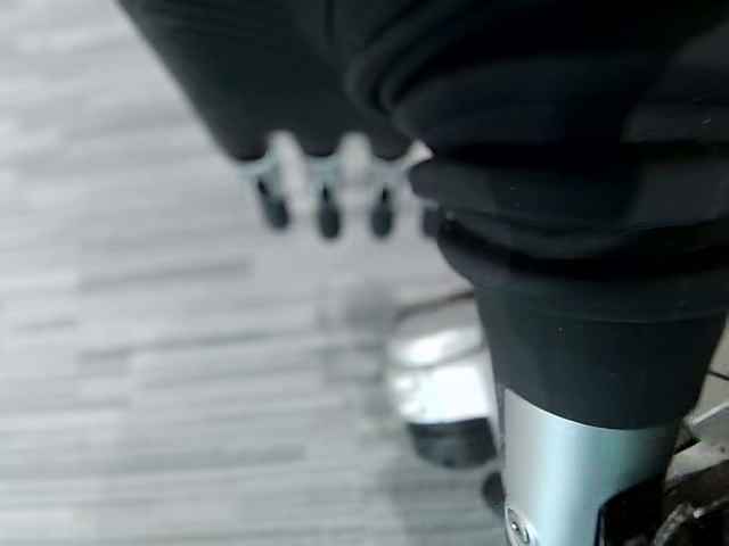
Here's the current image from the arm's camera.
Seen from the camera, the surface at (96,94) lies at a depth of twenty-six inches.
The surface at (606,206) has a depth from the camera of four inches.
The surface at (428,273) sits twenty-four inches from the camera.
The straight-line distance between the surface at (428,273) and the surface at (247,382) is fourteen inches.
